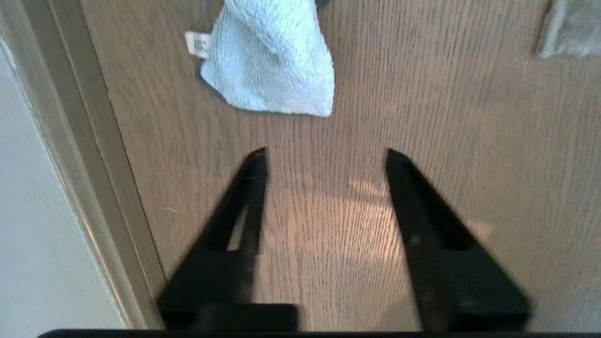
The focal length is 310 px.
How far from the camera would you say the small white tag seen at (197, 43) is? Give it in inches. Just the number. 10.9
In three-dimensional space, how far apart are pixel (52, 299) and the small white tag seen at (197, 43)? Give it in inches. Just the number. 10.4
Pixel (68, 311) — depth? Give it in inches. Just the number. 11.6
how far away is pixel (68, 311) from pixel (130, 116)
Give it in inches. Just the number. 7.8
